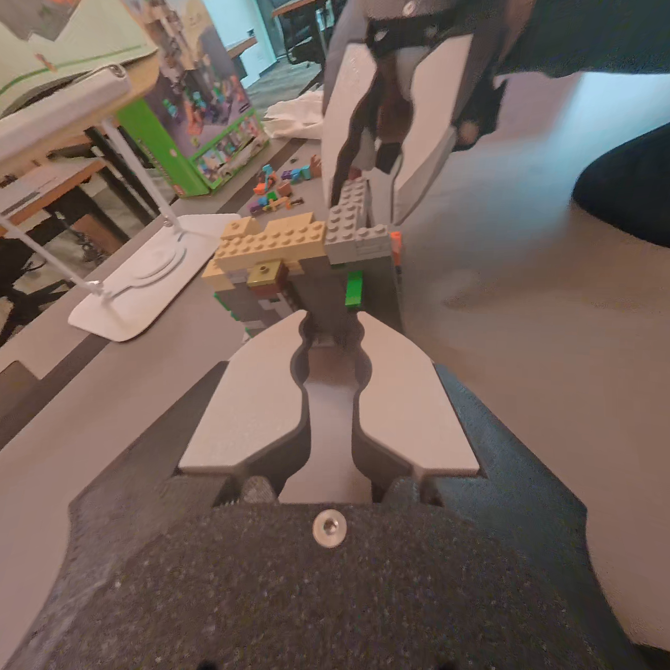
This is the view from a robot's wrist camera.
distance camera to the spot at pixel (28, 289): 232 cm
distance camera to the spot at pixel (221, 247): 16 cm
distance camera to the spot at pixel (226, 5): 420 cm
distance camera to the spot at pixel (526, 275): 21 cm
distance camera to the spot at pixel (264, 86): 444 cm
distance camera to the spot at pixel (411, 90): 16 cm
